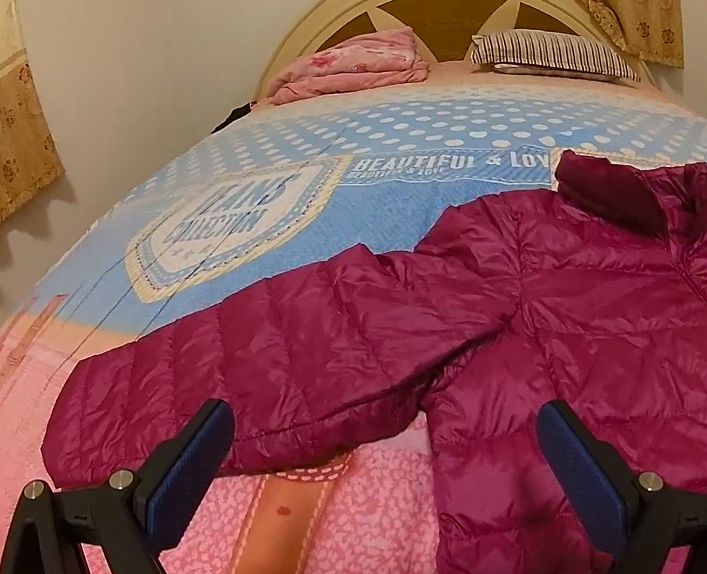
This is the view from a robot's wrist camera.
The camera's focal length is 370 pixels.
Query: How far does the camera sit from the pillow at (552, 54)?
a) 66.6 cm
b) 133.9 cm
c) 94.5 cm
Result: c)
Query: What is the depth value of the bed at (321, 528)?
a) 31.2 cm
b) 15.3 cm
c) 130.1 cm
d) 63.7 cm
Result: b)
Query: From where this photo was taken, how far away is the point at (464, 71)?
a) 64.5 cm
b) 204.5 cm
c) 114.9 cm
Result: c)
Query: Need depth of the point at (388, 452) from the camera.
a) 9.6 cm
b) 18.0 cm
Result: b)
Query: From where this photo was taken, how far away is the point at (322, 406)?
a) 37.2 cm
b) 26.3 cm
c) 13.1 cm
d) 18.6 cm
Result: d)
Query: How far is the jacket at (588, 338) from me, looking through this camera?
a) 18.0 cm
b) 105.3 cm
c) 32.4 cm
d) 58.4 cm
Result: a)
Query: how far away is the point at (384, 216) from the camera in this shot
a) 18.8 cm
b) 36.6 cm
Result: b)
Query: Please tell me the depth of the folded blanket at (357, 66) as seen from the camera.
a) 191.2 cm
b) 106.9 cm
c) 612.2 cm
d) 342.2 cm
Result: b)
